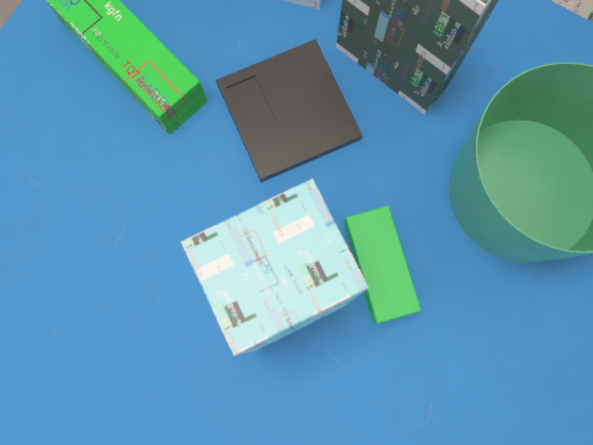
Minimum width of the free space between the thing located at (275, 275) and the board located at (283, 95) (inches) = 2.4
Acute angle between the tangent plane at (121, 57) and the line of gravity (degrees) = 90
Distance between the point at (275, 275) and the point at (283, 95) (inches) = 10.1
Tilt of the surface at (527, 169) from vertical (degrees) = 90
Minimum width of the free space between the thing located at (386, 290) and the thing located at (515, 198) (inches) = 2.2
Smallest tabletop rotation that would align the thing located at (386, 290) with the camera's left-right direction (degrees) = 75
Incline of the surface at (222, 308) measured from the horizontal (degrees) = 0
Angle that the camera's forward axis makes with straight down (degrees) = 11
